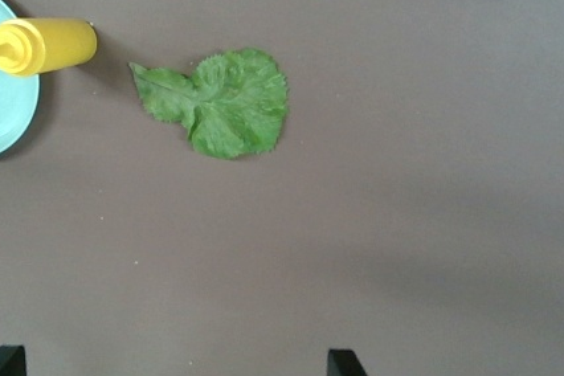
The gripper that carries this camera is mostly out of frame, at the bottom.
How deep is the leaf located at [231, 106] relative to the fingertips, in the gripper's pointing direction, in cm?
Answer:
38.4 cm.
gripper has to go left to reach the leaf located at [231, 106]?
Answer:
No.
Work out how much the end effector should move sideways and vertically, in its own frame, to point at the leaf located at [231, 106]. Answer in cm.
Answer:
3.1 cm right and 8.7 cm up.
